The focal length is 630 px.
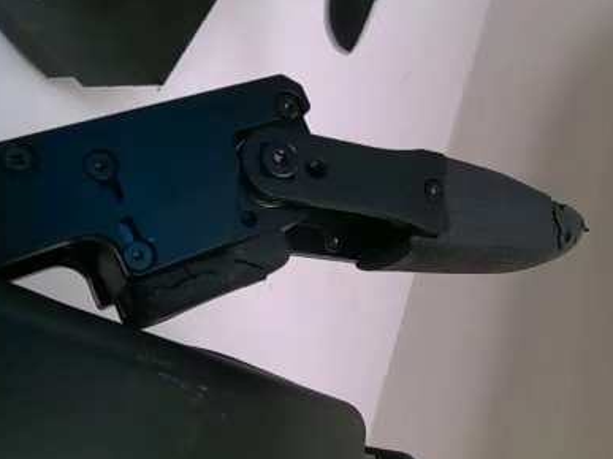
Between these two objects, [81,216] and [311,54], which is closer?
[81,216]

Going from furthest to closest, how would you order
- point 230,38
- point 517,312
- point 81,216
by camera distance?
1. point 517,312
2. point 230,38
3. point 81,216

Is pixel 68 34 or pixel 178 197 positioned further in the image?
pixel 68 34

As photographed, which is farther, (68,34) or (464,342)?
(464,342)

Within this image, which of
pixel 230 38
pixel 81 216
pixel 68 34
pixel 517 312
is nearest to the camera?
pixel 81 216

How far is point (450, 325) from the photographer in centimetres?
73.2

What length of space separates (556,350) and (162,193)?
69.7cm

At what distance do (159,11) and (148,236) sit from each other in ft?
0.513

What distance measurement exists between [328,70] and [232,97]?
371mm

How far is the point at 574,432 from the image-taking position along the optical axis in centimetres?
65.5

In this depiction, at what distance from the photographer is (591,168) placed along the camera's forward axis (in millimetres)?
780

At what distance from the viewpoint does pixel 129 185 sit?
7.9 centimetres

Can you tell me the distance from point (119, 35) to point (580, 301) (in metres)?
0.649

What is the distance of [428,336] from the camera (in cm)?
73.3

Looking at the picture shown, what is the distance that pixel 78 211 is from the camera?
75 millimetres

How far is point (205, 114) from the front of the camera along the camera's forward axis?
0.087 metres

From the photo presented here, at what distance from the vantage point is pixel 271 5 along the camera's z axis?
0.366m

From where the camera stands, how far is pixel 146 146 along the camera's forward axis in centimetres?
8.2

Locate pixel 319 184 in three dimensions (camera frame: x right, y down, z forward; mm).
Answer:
(2, -6, 89)

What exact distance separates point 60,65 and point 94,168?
16.3 centimetres

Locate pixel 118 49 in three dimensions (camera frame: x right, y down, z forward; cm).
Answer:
(-6.1, -5.8, 20.5)

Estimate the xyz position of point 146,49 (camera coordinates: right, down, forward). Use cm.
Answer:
(-5.3, -6.0, 21.1)
